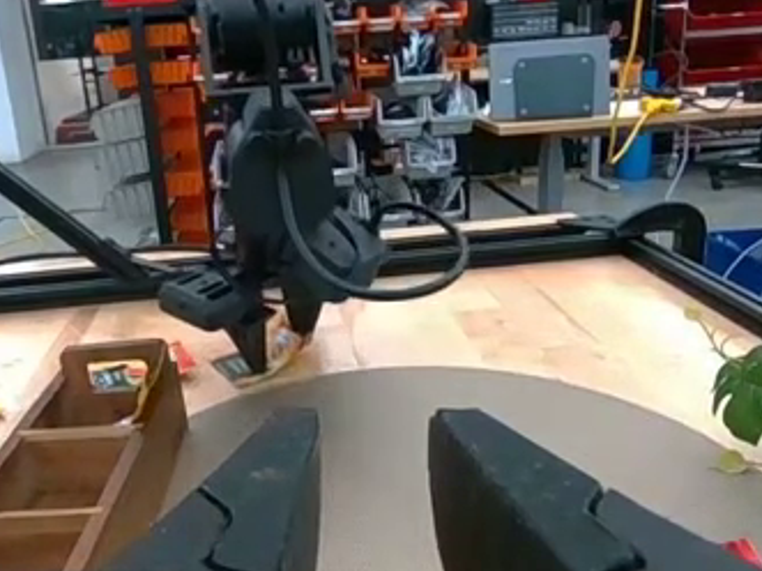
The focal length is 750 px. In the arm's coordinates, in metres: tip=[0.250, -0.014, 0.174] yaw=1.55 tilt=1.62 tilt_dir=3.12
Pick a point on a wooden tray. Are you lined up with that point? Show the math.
Wooden tray: at (3, 542)
Where the gripper would land if lowered vertically: below the picture
Error right in the picture ≈ -0.161 m
Error up in the picture ≈ 0.190 m
Picture right, in the arm's axes = (cos(yaw), sin(yaw)) = (cos(1.55), sin(1.55)) = (0.021, 1.000)
Picture up, in the arm's axes = (-sin(yaw), cos(yaw)) = (-1.000, 0.021)
Move = error right * picture right + error up * picture up = -0.161 * (0.021, 1.000) + 0.190 * (-1.000, 0.021) = (-0.193, -0.157) m
Goal = tip + move = (0.250, -0.014) + (-0.193, -0.157) = (0.057, -0.171) m
Length of the move = sqrt((-0.193)^2 + (-0.157)^2) = 0.249 m
Lined up (within 0.02 m)? 0.249 >= 0.02, so no
